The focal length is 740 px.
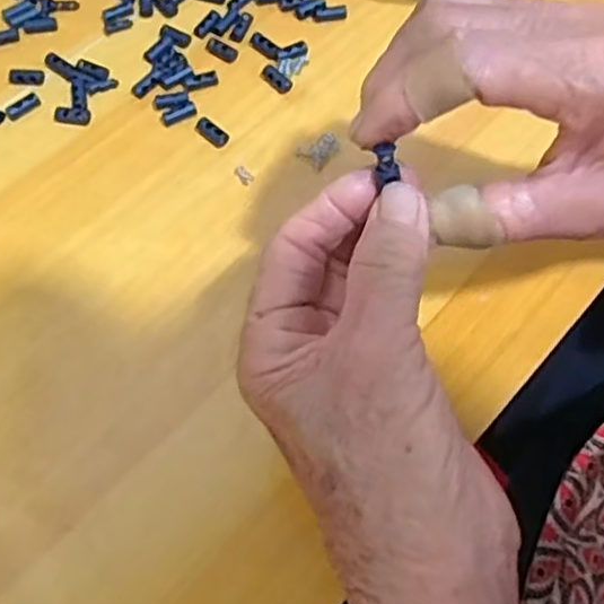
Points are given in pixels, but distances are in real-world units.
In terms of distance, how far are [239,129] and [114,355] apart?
0.134 m

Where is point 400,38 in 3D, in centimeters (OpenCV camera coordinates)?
(3.2, -8.6, 23.2)

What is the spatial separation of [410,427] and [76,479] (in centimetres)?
17.2

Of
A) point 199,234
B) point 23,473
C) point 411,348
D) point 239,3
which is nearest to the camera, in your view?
point 411,348

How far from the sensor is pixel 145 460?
12.67 inches

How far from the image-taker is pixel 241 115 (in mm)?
389

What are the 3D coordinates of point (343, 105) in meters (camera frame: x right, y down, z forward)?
(0.023, -0.108, 0.393)

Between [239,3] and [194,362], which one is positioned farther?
[239,3]

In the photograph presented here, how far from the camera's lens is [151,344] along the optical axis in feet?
1.117

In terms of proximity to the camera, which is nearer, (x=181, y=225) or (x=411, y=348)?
(x=411, y=348)

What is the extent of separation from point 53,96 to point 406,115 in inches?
9.90

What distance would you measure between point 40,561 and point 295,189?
198 millimetres

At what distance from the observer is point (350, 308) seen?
0.221 metres

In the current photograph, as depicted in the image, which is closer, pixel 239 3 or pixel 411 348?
pixel 411 348

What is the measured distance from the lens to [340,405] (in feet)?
0.687

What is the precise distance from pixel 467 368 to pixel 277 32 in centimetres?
21.7

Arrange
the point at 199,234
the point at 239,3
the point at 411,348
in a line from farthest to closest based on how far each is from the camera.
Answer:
the point at 239,3 > the point at 199,234 > the point at 411,348

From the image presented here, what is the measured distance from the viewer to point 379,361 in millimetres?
207

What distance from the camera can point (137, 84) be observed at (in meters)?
0.398

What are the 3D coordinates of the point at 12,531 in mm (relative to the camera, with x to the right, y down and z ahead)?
(-116, 89, 312)

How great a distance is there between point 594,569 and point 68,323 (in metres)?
0.247

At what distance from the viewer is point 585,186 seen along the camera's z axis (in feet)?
0.767

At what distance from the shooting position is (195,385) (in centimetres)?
33.2
